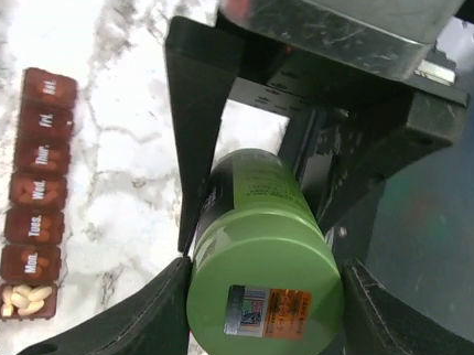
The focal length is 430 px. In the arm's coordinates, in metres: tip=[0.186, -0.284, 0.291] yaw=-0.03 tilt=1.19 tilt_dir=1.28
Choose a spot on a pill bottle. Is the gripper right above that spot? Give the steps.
Pill bottle: pixel (265, 294)
Spot straight below the gripper: (270, 269)
Offset right in the image ~ -0.010 m
Offset up in the image ~ -0.010 m
Image right, in the arm's axes = (cos(yaw), sin(yaw)) = (cos(-0.03), sin(-0.03)) = (1.000, -0.030)
Image up, in the arm's axes = (-sin(yaw), cos(yaw)) = (0.030, 1.000)
Move = offset right * image right + offset up * image up = -0.010 * (1.000, -0.030) + (-0.010) * (0.030, 1.000) = (-0.010, -0.010) m
New position = tip + move = (0.186, -0.284) + (-0.010, -0.010) = (0.176, -0.294) m
Distance to move = sqrt((-0.010)**2 + (-0.010)**2) = 0.014 m
Lined up (within 0.02 m)? 0.014 < 0.02, so yes
